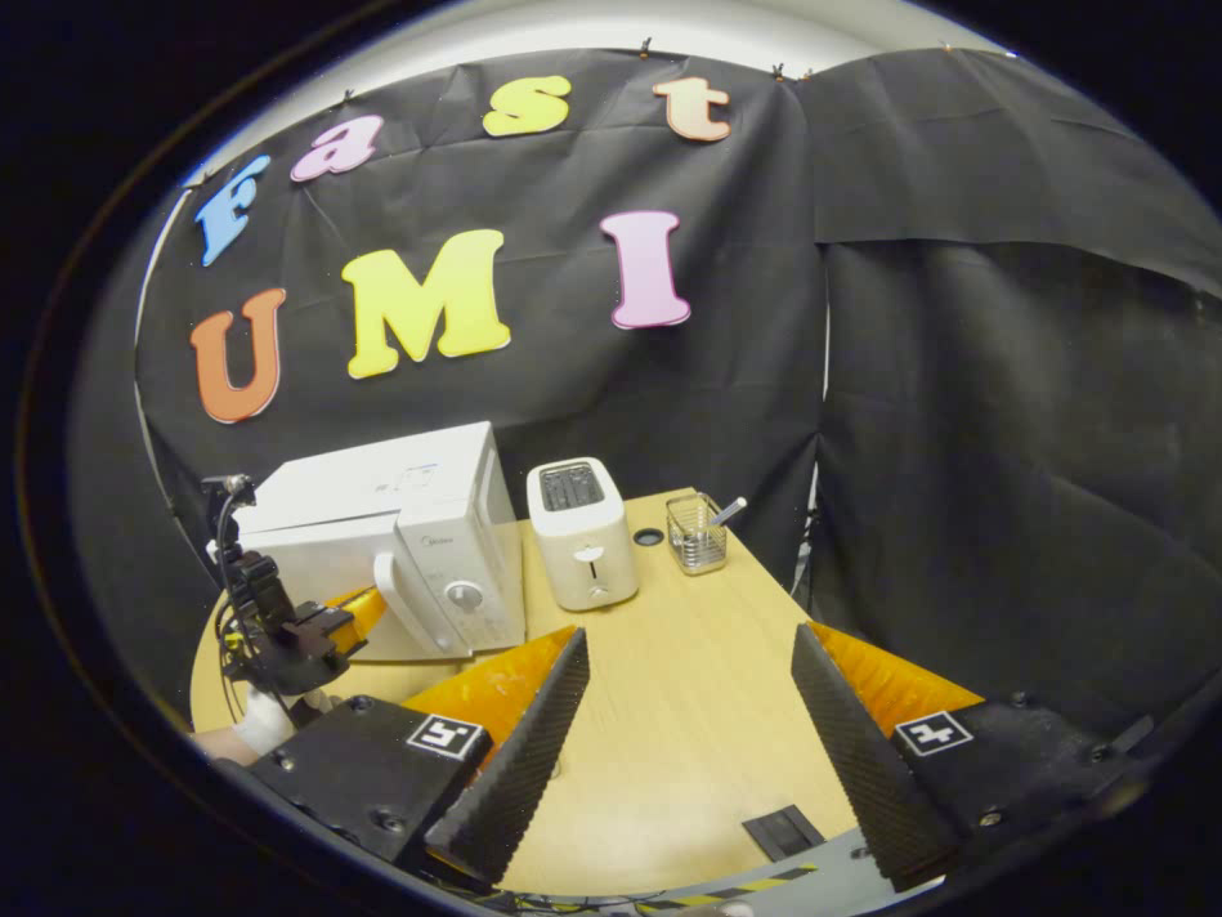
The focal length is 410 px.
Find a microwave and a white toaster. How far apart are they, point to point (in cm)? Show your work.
Microwave: at (412, 514), depth ≈ 34.6 cm
White toaster: at (582, 535), depth ≈ 48.2 cm
Difference across the image ≈ 15.5 cm
Depth difference = 48.2 − 34.6 = 13.6 cm
Straight-line distance = √(difference across the image² + depth difference²) = √(15.5² + 13.6²) = 20.6 cm
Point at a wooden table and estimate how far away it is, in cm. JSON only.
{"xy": [684, 733], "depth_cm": 34.8}
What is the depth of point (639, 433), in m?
0.885
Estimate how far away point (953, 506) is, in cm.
66.0
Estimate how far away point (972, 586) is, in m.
0.627
